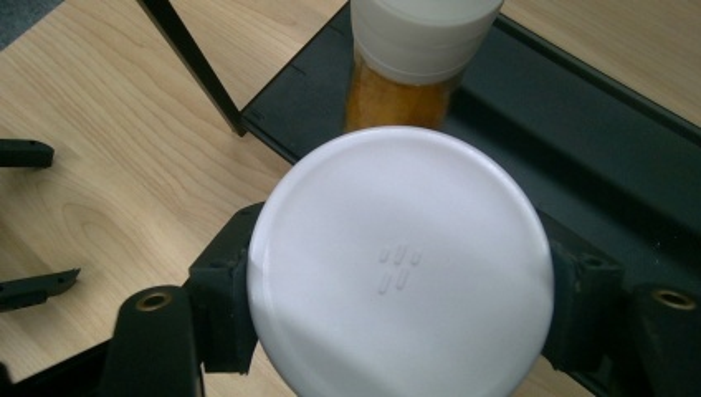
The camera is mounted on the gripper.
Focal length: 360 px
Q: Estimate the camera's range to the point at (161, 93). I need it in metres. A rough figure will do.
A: 0.28 metres
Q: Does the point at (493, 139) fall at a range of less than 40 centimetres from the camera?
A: yes
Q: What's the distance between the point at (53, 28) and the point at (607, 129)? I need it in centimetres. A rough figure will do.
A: 45 centimetres
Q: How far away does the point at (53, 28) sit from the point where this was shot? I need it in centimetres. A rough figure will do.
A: 30 centimetres
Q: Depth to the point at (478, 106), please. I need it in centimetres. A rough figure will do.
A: 26 centimetres
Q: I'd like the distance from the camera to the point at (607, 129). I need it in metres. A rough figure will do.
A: 0.26 metres
